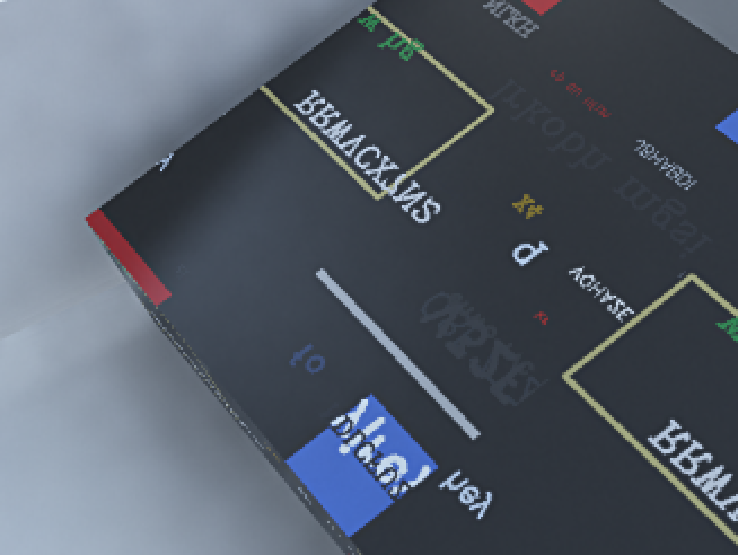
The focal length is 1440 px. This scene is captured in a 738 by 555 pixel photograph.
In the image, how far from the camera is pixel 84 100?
40.8 cm

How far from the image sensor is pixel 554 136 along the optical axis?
0.38 metres

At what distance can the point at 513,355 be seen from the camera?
0.35 m

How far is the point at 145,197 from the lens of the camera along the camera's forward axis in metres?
0.41

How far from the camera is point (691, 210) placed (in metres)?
0.36

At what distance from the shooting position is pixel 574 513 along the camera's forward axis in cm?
32.3

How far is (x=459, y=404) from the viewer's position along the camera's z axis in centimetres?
34.5
